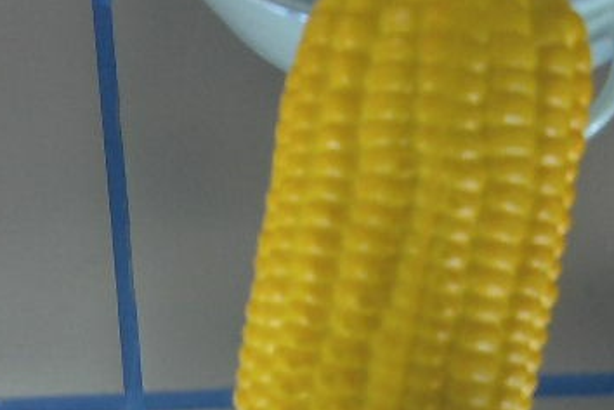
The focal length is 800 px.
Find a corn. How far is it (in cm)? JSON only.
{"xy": [436, 99], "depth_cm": 11.7}
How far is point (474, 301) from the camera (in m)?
0.12
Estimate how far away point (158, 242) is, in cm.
38.3
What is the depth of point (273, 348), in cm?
12.5
